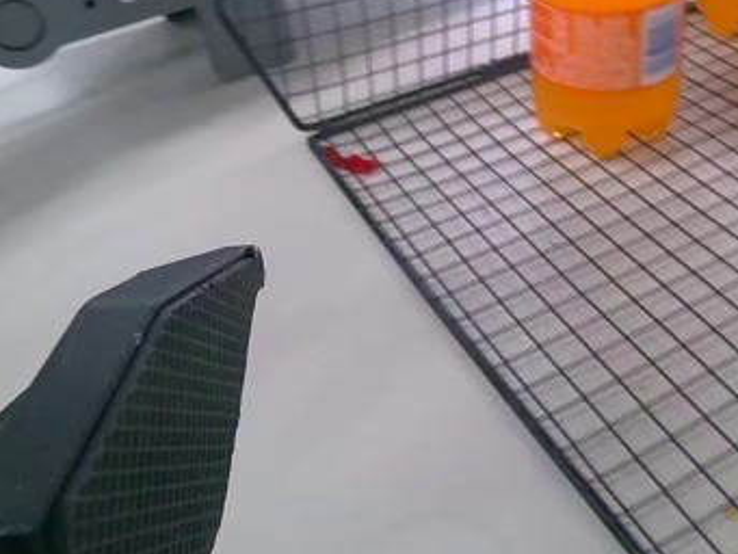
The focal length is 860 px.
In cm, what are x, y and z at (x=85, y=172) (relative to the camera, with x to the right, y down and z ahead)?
(-12.6, -4.8, 39.9)

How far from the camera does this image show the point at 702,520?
21.7cm

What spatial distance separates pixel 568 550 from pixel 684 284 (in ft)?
0.356

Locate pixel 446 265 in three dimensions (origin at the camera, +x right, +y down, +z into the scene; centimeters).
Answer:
(2.9, -0.4, 30.9)

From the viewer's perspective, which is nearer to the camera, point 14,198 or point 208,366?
point 208,366

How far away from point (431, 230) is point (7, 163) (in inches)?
8.38

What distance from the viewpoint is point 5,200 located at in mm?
391

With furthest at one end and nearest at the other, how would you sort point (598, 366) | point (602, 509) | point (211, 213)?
point (211, 213) > point (598, 366) > point (602, 509)

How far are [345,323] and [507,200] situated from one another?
0.087 metres

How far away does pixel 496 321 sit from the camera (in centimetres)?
28.4

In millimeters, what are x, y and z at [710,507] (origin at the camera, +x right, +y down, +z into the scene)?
(91, 61, 220)

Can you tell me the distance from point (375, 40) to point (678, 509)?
314 millimetres

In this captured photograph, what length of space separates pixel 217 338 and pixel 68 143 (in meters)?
0.362

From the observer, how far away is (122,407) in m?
0.067

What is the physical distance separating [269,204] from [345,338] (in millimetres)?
89

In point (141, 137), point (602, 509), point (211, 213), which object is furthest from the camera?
point (141, 137)

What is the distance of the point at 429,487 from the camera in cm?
24.1

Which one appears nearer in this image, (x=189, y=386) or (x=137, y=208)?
(x=189, y=386)

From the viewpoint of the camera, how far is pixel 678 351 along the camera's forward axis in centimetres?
26.1

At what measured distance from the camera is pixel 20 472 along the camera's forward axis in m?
0.063

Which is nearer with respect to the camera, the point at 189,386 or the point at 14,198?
the point at 189,386

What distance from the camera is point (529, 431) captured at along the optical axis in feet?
0.816

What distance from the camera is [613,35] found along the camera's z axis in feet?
0.991
